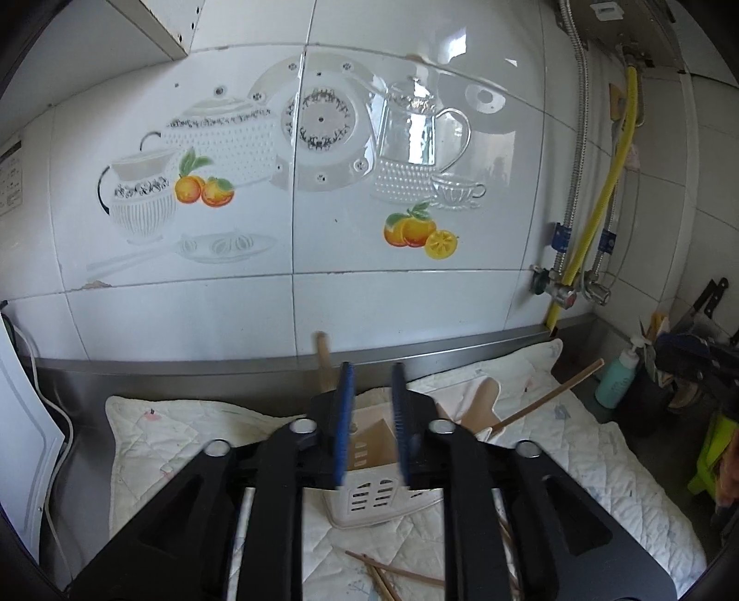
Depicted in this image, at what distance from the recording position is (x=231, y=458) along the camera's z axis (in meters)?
0.063

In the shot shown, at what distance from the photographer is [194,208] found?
235 mm

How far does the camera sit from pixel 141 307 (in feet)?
0.832

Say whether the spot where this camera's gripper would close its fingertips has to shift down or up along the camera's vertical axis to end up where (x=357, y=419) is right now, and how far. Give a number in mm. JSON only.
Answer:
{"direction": "down", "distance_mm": 74}

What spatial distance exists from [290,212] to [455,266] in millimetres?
215

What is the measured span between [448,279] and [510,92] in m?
0.276

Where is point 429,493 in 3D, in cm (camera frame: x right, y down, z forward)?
(6.1, 20.8, 24.9)

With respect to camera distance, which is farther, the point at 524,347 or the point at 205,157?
the point at 524,347

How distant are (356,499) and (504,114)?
46.1 centimetres

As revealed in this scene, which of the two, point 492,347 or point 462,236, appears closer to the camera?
point 462,236

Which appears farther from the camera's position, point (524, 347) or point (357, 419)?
point (524, 347)

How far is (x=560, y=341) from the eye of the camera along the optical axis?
1.530ft

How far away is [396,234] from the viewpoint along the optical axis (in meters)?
0.316

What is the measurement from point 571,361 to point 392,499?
0.550 metres

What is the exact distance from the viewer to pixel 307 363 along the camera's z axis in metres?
0.341

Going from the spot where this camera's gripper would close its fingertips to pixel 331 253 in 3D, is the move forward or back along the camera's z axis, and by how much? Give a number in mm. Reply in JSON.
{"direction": "forward", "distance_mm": 172}

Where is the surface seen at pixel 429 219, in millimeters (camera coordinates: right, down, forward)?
(67, -93, 319)

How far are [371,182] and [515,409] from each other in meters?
0.421

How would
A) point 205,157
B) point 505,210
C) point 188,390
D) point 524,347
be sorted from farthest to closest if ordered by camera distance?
1. point 524,347
2. point 505,210
3. point 188,390
4. point 205,157

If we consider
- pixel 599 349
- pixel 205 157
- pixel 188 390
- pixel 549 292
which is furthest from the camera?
pixel 599 349

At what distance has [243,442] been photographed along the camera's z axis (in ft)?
1.055

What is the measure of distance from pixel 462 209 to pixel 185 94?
34.0cm

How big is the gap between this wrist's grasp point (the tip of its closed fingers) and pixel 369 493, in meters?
0.154

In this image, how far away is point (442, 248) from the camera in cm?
34.1

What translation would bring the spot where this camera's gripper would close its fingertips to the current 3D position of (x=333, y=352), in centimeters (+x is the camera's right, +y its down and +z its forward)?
(-5.0, 3.3, 22.9)

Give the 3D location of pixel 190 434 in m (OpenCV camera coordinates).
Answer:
(-0.246, 0.183, 0.294)

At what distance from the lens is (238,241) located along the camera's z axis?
0.869 feet
